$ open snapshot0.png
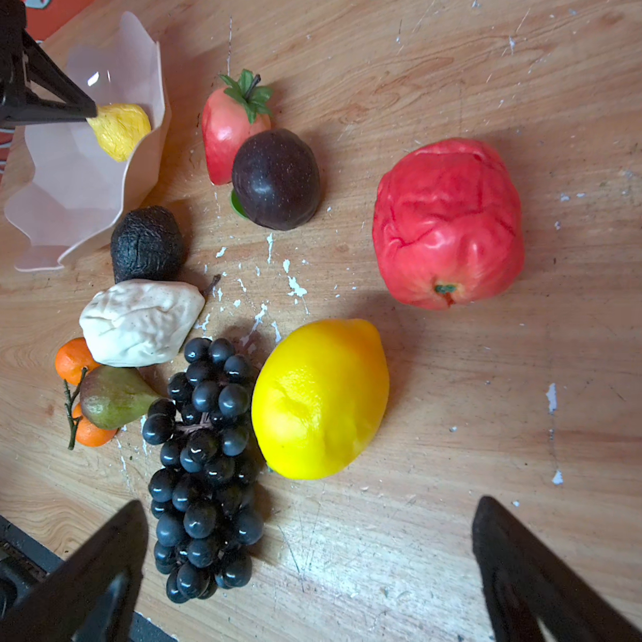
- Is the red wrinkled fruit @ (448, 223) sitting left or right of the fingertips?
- Right
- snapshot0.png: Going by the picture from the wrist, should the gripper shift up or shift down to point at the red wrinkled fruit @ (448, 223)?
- Up
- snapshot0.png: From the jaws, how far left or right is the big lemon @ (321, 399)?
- 0.3 centimetres to the right
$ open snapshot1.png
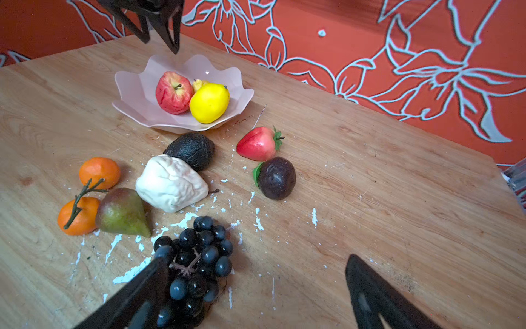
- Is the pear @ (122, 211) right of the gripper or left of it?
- Left
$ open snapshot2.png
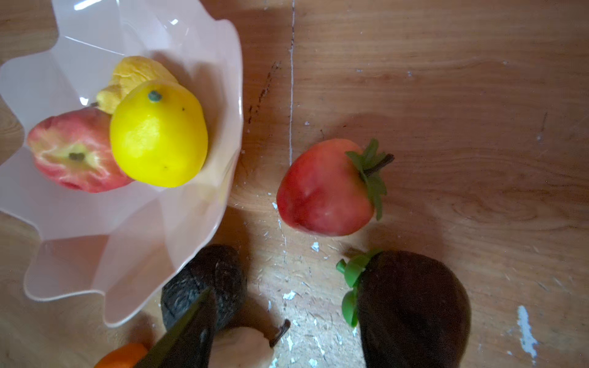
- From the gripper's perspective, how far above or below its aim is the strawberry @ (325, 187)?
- 2.9 centimetres up
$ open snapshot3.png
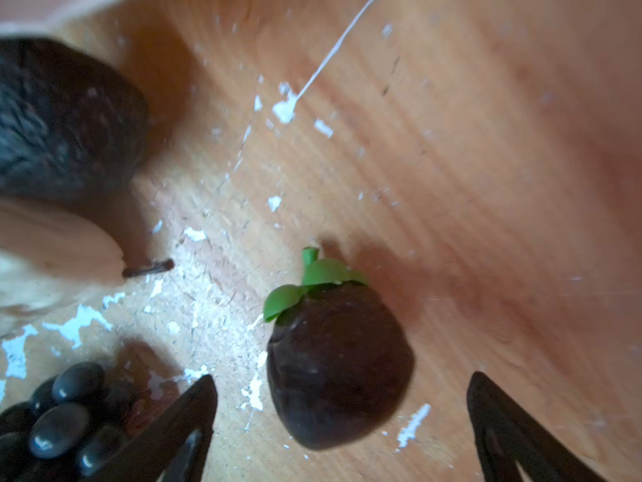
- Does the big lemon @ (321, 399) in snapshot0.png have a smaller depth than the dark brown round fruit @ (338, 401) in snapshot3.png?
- No
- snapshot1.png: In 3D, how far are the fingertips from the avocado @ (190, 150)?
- 21.7 centimetres
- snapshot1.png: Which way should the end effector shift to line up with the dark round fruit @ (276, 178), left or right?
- Right
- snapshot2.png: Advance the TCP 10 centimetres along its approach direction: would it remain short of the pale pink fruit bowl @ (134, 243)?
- No
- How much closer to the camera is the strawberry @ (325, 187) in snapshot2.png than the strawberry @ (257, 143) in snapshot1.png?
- 20.0 centimetres
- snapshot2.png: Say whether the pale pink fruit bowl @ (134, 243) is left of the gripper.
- Yes
